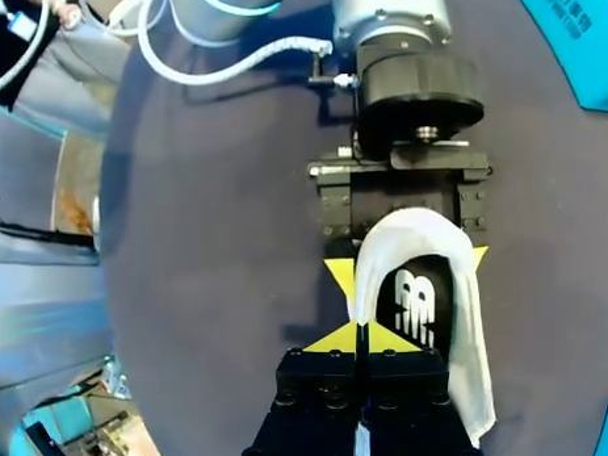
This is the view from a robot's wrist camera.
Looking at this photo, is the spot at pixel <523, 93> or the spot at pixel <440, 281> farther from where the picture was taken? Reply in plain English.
Looks like the spot at pixel <523, 93>.
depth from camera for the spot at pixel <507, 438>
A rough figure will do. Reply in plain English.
Close to 18 centimetres.
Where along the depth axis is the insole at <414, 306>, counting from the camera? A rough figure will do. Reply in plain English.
17 centimetres from the camera.
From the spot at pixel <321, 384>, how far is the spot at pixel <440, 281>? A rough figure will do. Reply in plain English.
About 13 centimetres apart.
